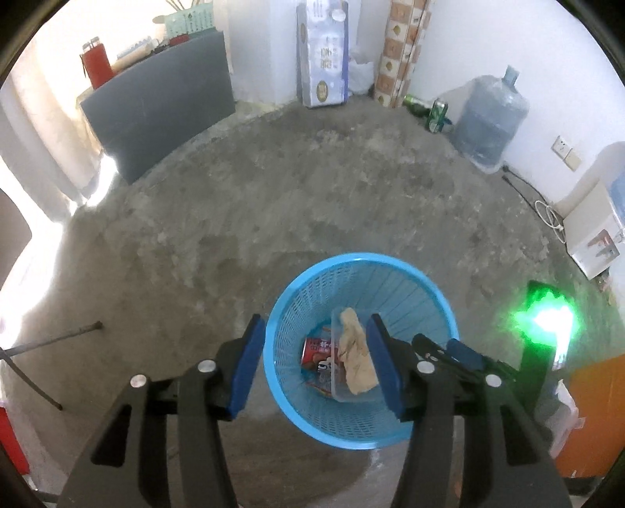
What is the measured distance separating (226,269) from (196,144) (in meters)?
0.53

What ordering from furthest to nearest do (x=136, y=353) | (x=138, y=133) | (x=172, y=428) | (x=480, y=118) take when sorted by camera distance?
(x=480, y=118) > (x=138, y=133) > (x=136, y=353) > (x=172, y=428)

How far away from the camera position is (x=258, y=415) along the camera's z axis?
1.253 ft

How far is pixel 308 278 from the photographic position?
0.30 m

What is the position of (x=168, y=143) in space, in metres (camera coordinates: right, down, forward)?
(-0.503, -0.422, 0.657)

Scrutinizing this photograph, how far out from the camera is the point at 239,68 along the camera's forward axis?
714 mm

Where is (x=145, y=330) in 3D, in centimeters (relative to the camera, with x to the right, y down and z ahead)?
(-37.3, 15.0, 43.1)

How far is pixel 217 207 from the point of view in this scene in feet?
1.92

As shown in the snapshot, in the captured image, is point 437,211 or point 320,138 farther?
point 320,138

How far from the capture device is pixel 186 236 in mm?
543

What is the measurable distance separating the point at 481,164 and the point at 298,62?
0.86 metres

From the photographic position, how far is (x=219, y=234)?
0.55 m

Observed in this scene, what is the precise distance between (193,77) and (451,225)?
0.95 m

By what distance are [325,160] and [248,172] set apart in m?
0.24

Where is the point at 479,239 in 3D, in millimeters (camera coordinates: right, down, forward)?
(501, -72, 595)

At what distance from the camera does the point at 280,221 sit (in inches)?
22.58

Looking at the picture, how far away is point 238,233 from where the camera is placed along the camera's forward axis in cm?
55.4

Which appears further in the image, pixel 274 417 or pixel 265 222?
pixel 265 222

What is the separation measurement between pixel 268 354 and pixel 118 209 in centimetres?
71.2

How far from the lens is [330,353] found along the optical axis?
1.242 feet

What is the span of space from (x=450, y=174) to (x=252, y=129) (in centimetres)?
72.8

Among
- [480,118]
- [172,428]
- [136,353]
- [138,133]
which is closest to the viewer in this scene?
[172,428]
